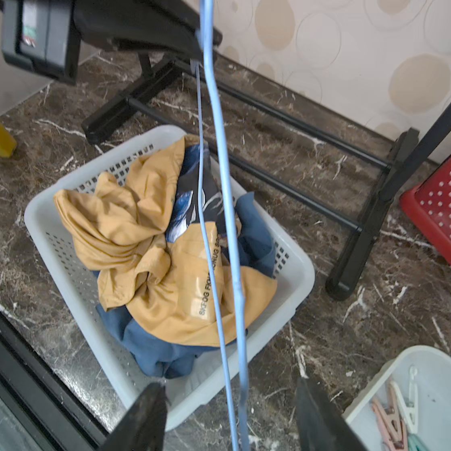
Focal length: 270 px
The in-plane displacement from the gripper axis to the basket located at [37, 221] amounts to 26.9 cm left and 5.7 cm down.
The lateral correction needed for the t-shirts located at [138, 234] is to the left.
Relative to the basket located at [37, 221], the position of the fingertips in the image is lower.
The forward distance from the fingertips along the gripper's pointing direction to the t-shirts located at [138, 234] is 21.0 cm.
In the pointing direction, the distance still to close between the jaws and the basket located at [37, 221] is 27.7 cm.
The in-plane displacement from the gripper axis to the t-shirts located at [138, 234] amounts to 10.7 cm left and 4.2 cm down.
